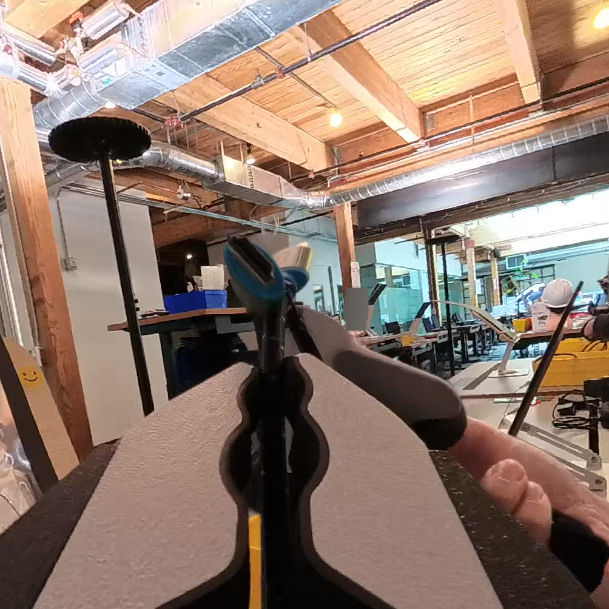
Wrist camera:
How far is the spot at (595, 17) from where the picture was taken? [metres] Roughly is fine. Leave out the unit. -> 4.9
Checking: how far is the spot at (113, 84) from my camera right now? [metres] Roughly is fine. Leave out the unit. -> 3.1
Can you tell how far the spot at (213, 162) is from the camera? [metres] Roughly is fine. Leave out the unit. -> 5.3
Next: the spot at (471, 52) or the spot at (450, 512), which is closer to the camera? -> spot at (450, 512)
